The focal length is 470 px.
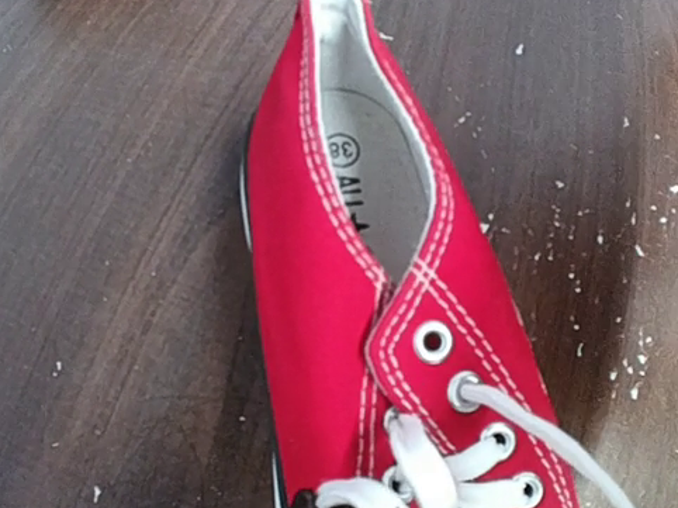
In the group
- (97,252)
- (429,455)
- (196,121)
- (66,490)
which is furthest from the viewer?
(196,121)

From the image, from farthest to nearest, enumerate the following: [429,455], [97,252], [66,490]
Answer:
[97,252], [66,490], [429,455]

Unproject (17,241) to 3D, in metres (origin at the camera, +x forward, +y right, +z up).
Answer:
(0.162, -0.130, 0.006)

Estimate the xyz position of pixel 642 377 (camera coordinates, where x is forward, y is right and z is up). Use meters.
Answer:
(0.159, 0.122, -0.049)

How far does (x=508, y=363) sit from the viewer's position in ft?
0.37

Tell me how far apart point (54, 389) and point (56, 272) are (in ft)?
0.15

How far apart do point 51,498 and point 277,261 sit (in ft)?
0.40

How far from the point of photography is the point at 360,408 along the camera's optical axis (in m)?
0.11

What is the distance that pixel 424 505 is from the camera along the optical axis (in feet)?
0.29

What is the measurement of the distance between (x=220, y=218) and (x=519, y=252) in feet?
0.37

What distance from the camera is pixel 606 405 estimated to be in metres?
0.15

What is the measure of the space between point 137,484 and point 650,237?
0.748 feet

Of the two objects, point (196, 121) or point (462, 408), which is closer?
point (462, 408)

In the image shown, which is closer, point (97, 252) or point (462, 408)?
point (462, 408)

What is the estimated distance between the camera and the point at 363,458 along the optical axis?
4.06 inches

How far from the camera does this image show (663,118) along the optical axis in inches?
8.07

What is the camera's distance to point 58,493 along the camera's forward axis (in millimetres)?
132

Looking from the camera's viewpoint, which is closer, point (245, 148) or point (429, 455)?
point (429, 455)

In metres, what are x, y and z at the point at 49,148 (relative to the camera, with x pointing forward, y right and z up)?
(0.177, -0.126, 0.047)

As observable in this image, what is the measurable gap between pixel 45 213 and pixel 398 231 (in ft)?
0.46

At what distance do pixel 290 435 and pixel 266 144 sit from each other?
77mm

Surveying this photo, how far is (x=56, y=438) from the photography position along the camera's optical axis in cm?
13.9

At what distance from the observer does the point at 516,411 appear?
106 mm
